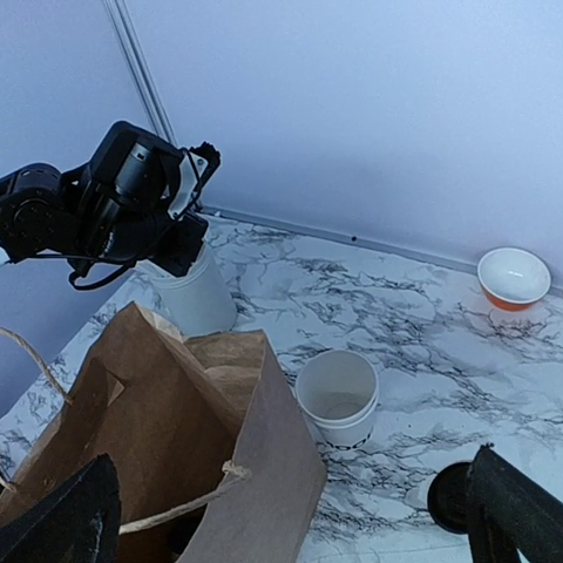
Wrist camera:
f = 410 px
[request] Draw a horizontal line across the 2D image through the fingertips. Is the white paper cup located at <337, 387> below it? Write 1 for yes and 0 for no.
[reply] 0.
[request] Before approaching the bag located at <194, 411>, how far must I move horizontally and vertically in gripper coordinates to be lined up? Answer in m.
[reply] Left: 0.092m, then down: 0.190m.
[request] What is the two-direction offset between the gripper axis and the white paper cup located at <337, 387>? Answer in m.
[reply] Right: 0.056m, then down: 0.224m.
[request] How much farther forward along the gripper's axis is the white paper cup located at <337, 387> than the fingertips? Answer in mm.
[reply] ~291mm.
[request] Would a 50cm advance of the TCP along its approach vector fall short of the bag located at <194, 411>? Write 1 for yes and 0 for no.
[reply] 0
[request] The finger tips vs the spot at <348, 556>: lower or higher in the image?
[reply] Higher.
